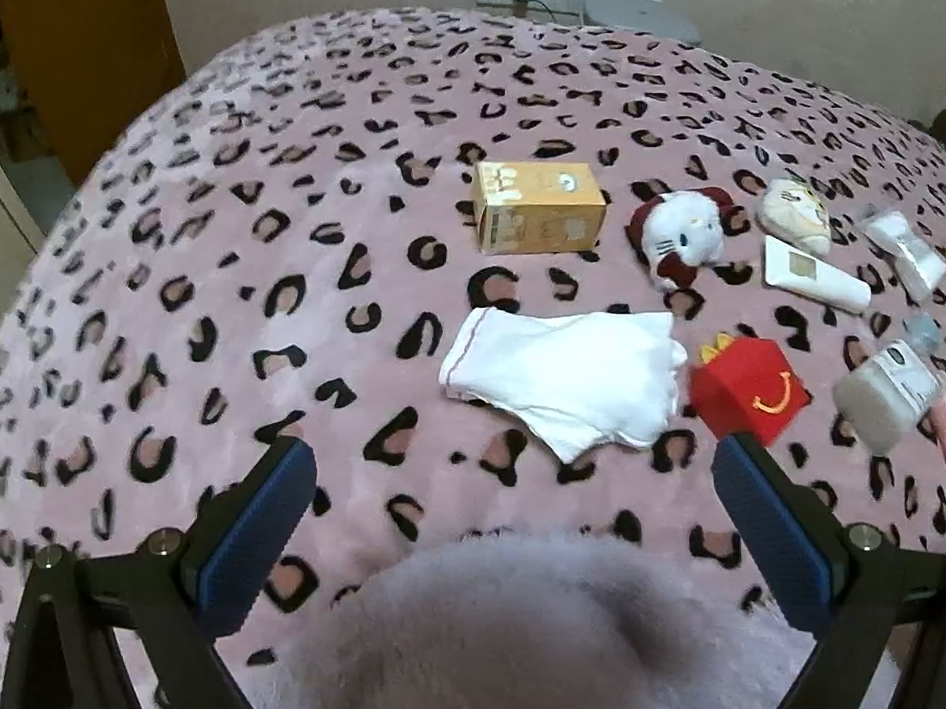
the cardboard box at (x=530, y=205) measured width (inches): 3.3
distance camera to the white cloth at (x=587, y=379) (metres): 0.247
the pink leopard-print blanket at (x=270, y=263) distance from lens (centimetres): 31.0
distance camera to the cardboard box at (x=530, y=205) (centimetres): 30.1
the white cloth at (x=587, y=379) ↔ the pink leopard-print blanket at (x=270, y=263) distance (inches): 9.1
